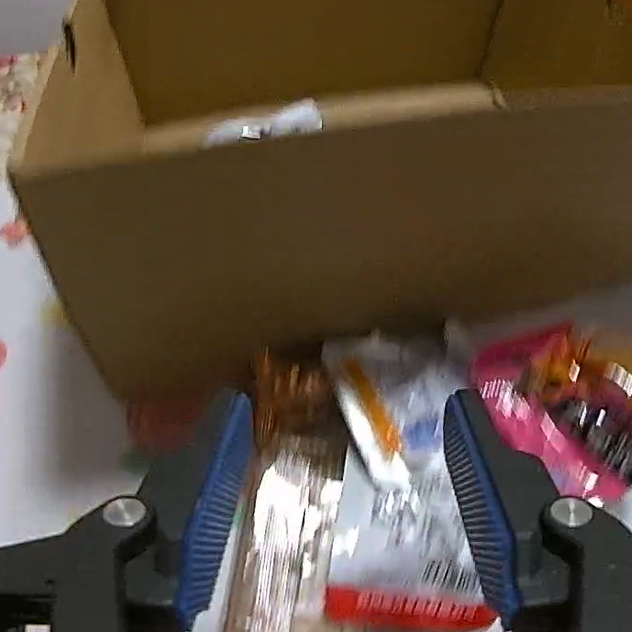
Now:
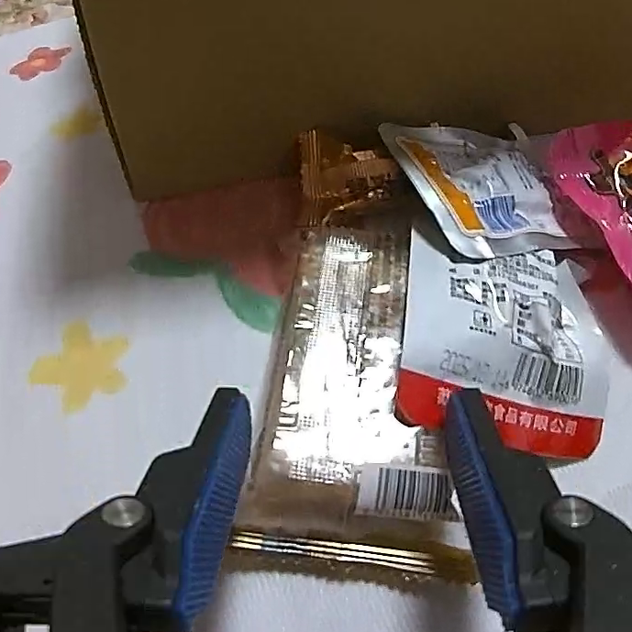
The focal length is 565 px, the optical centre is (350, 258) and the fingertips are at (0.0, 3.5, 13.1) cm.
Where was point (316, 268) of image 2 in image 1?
[267, 483]
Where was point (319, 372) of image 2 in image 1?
[268, 573]
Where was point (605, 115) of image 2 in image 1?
[541, 297]
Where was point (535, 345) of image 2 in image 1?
[440, 554]
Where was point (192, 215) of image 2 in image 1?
[168, 415]
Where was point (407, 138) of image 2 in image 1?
[347, 356]
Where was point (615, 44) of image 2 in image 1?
[547, 246]
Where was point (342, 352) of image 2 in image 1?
[286, 557]
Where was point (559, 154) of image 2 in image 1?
[485, 362]
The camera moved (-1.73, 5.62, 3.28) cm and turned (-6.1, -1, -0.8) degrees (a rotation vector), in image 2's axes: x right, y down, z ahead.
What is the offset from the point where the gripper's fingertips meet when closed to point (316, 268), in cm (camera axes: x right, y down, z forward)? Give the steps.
Match in image 1: (267, 483)
Lens distortion: too large to triangulate
Estimated depth ≈ 15.4 cm
Right of the camera = (x - centre x) * depth / focal length = (316 - 350) * 15.4 / 565 = -0.9 cm
Down from the camera = (y - centre y) * depth / focal length = (268 - 258) * 15.4 / 565 = 0.3 cm
From the fingertips = (right, down, depth) - fingertips = (-0.9, 0.3, 15.4) - (0.0, 3.5, 13.1) = (-0.9, -3.2, 2.3) cm
If I closed now, would that point be between the fingertips? no
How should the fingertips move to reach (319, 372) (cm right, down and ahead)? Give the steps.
Match in image 1: (268, 573)
Lens distortion: too large to triangulate
Estimated depth ≈ 13.3 cm
Right of the camera = (x - centre x) * depth / focal length = (319 - 350) * 13.3 / 565 = -0.7 cm
Down from the camera = (y - centre y) * depth / focal length = (372 - 258) * 13.3 / 565 = 2.7 cm
From the fingertips = (right, down, depth) - fingertips = (-0.7, 2.7, 13.3) - (0.0, 3.5, 13.1) = (-0.7, -0.8, 0.2) cm
If I closed now, would that point be between the fingertips? yes
